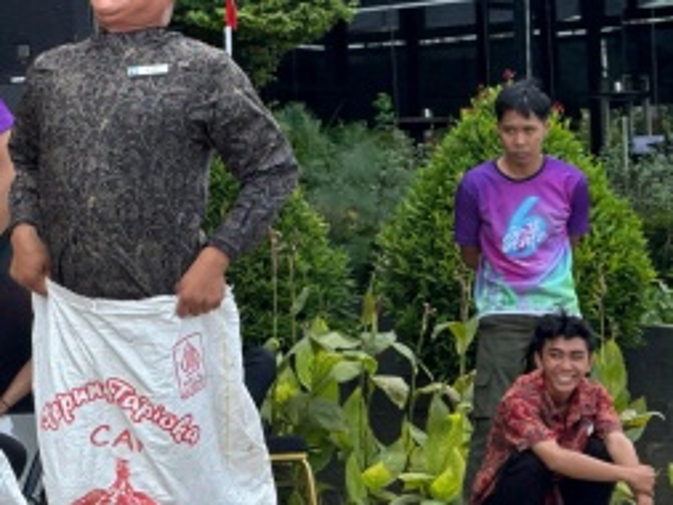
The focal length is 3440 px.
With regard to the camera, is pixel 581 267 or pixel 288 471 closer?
pixel 288 471

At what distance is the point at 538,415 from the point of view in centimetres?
1315

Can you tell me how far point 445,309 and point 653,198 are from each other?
727 centimetres

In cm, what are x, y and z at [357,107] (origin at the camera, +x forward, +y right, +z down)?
(3202, 20, -135)

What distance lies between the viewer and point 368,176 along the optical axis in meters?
24.0

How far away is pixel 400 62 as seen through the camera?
31.8m

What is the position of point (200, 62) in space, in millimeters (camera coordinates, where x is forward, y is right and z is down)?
(8057, -318, -445)

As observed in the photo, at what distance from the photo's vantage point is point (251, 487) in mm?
7926

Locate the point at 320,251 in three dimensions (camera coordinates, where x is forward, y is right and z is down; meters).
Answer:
(16.56, -0.08, -0.01)

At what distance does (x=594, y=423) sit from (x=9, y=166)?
4.90 metres

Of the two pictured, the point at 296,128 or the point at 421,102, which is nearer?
the point at 296,128

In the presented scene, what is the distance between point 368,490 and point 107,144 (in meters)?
6.69

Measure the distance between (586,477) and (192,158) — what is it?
5.16 meters

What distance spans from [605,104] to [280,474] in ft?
56.5

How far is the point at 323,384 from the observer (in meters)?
14.7

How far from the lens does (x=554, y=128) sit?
17.7 metres

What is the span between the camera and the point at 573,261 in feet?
53.1

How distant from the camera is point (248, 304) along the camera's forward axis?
1603 cm

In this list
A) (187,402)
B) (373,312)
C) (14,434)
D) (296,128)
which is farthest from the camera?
(296,128)

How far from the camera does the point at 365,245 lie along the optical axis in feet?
72.4

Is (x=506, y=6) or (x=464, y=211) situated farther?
(x=506, y=6)

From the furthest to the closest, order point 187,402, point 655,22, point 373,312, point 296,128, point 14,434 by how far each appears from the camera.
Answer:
point 655,22
point 296,128
point 373,312
point 14,434
point 187,402

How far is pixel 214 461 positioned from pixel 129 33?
3.48ft
